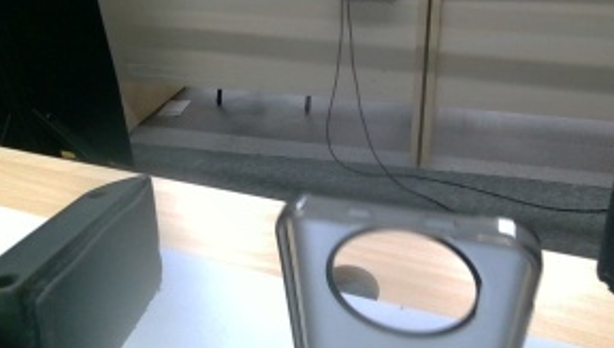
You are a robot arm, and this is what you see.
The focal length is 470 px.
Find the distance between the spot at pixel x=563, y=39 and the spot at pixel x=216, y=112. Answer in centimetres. roughly 140.2 centimetres
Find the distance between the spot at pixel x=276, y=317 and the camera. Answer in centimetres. roughly 31.3 centimetres
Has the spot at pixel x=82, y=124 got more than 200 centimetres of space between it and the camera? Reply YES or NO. NO
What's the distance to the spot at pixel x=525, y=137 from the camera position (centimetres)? roughly 172.5 centimetres
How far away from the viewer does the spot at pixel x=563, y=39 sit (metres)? roughly 1.199 metres
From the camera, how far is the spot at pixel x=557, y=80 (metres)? roughly 1.270 metres
